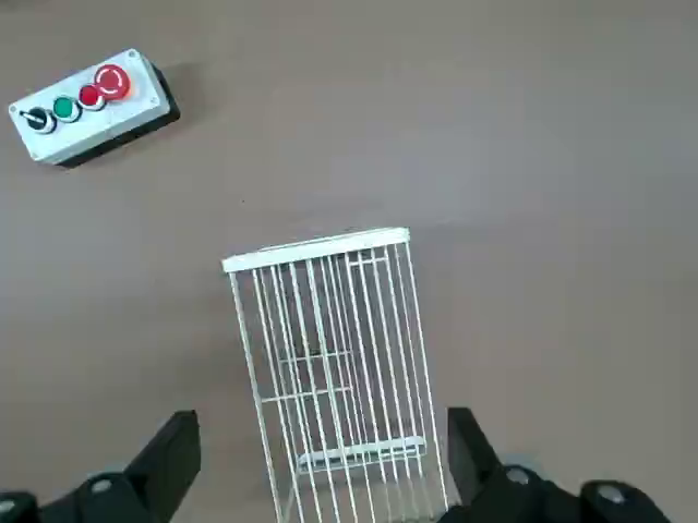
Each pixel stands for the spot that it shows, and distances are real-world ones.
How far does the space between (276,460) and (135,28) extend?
61.5 centimetres

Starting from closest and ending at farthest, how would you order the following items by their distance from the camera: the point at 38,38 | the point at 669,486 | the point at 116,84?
the point at 116,84 → the point at 38,38 → the point at 669,486

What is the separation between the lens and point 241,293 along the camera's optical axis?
57.6cm

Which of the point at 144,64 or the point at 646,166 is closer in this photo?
the point at 144,64

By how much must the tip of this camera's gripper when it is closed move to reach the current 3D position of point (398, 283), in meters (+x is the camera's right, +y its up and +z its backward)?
(0.074, 0.027, -0.419)

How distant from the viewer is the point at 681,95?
1.799 ft

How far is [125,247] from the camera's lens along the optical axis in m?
0.571

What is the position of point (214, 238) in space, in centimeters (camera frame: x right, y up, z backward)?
(-18.4, 3.4, -56.9)

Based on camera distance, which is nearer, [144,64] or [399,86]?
[144,64]

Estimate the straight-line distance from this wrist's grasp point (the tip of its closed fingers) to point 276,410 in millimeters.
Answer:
471

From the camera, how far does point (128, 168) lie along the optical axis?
56.2cm

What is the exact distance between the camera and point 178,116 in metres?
0.551

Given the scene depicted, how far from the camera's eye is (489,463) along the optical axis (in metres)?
0.105

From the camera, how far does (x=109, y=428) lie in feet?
1.946

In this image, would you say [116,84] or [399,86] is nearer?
[116,84]

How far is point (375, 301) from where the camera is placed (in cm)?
57.7

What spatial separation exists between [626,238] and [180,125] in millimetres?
616

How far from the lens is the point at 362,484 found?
0.596 m

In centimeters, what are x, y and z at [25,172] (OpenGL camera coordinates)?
(-43.6, 12.2, -56.3)

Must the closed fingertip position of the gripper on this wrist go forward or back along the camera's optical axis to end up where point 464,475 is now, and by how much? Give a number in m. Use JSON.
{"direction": "back", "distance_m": 0.037}

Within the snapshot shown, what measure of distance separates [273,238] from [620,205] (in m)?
0.467

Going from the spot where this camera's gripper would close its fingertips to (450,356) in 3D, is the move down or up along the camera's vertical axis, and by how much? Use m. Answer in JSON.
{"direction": "down", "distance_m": 0.074}

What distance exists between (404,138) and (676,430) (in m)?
0.557

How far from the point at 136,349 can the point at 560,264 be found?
592 mm

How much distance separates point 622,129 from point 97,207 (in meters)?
0.708

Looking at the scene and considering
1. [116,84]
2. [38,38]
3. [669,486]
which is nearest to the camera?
[116,84]

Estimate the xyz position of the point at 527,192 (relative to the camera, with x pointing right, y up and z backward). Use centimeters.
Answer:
(23.6, 9.5, -56.1)
